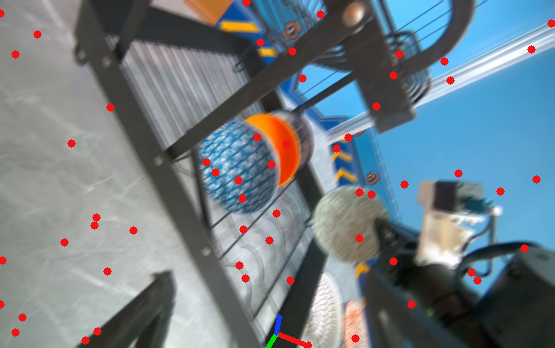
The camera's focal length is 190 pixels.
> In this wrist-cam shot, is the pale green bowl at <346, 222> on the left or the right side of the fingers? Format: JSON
{"value": "right"}
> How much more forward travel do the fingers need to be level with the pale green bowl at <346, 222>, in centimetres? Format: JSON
{"value_cm": 20.2}
